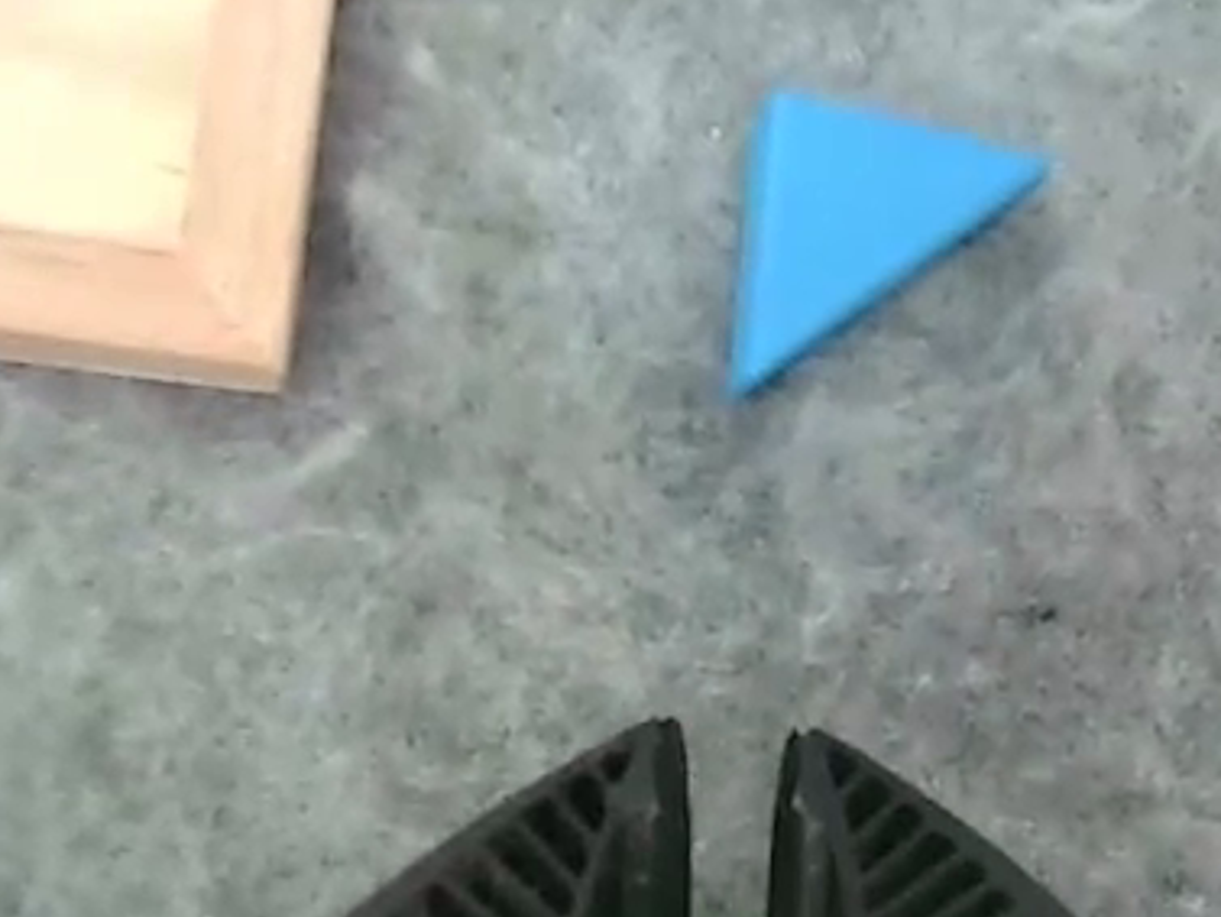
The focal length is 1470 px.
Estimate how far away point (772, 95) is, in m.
0.17
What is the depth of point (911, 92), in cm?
18.0
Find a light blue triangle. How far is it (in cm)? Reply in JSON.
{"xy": [853, 218], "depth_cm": 16.8}
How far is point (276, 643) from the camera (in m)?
0.15
